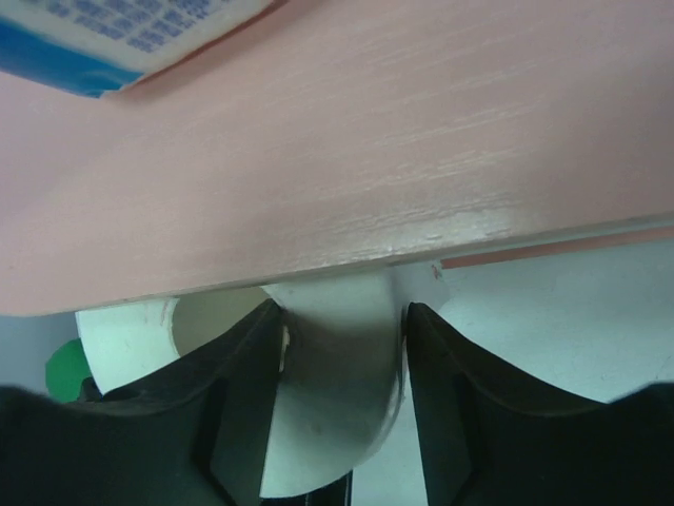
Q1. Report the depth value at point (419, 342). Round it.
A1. approx. 12 cm

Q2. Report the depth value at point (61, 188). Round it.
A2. approx. 10 cm

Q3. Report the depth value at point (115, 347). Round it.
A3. approx. 15 cm

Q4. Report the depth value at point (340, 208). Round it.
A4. approx. 7 cm

